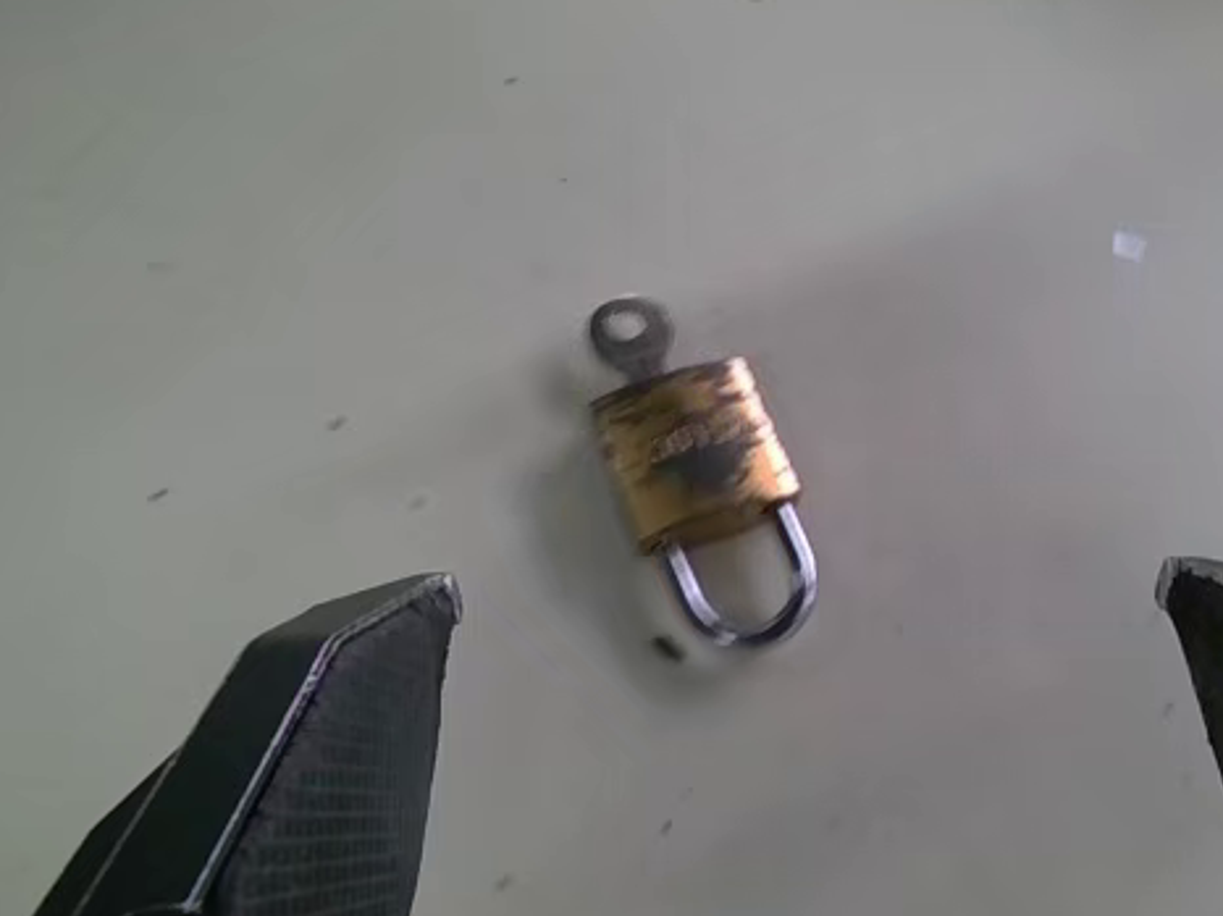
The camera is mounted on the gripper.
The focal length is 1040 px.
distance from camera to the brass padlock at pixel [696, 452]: 5 in.
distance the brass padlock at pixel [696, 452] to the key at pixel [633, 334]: 1 in.
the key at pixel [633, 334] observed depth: 6 in.
